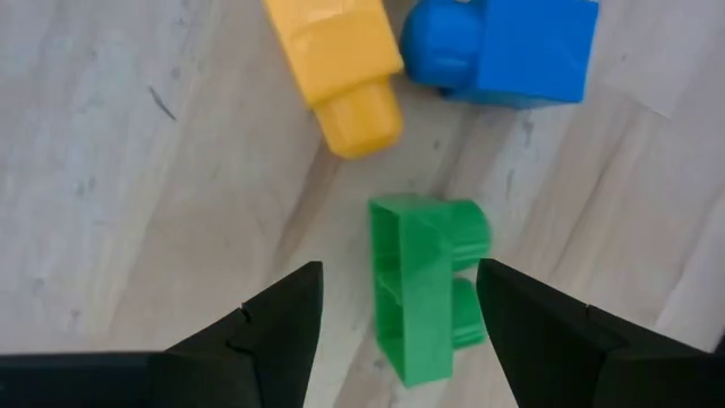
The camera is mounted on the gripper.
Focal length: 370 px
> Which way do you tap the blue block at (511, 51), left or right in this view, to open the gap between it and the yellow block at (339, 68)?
right
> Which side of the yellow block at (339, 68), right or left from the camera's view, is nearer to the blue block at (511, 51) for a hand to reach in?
right
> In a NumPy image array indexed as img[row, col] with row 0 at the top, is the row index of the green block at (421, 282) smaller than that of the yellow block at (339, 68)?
no
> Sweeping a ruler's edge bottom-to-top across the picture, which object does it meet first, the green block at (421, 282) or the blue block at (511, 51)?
the green block
